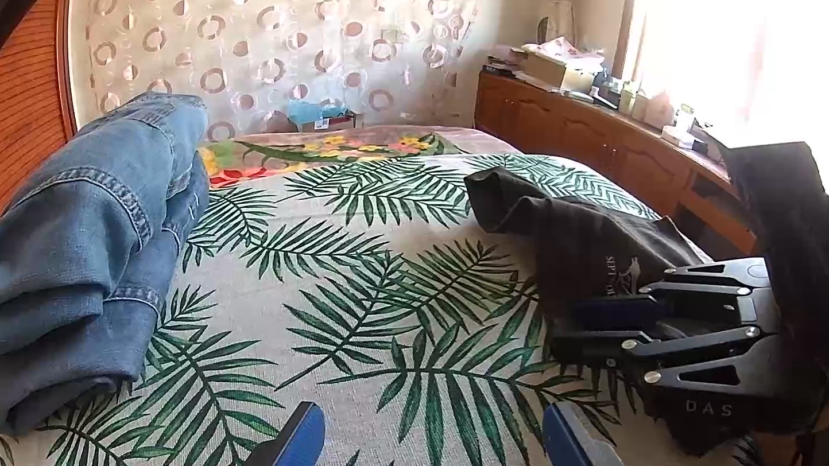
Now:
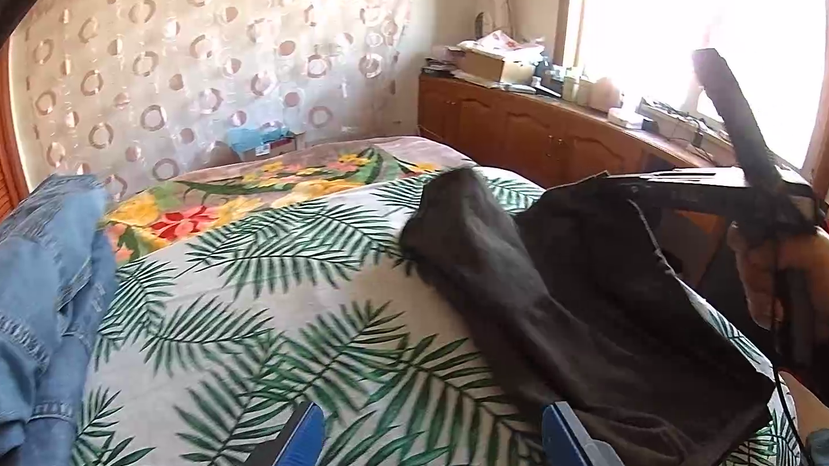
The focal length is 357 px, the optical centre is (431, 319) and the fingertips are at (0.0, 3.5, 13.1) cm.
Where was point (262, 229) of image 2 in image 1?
[364, 174]
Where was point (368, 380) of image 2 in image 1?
[487, 300]
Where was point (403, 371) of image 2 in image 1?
[517, 297]
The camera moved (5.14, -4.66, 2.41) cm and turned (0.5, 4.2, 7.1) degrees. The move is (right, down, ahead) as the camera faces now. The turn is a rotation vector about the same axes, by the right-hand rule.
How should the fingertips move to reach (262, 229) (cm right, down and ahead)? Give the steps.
Same point in image 1: (364, 174)
Lens distortion: too large to triangulate
Estimated depth ≈ 30.4 cm
Right of the camera ≈ -16.1 cm
Down from the camera ≈ -8.6 cm
Offset = (right, down, depth) - fingertips = (-16.1, -8.6, 30.4) - (0.0, 3.5, 13.1) = (-16.1, -12.1, 17.3) cm
Between the fingers? no
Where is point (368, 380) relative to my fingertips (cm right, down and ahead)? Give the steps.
Same point in image 1: (487, 300)
Lens distortion: small
Corrected for the turn = (487, 300) rotated by (-0.5, -4.2, -7.1) degrees = (458, 298)
Parallax in x = 458 - 368 = 90 px
Pixels from centre = 458 - 431 = 27 px
Depth = (focal length * move right - pixels from centre * move ahead) / parallax = (357 * 5.14 - 27 * 2.41) / 90 = (1834.98 - 65.07) / 90 = 1769.91 / 90 = 19.7 cm
Right of the camera ≈ -3.6 cm
Down from the camera ≈ 3.4 cm
Offset = (right, down, depth) - fingertips = (-3.6, 3.4, 19.7) - (0.0, 3.5, 13.1) = (-3.6, -0.1, 6.6) cm
Between the fingers? no
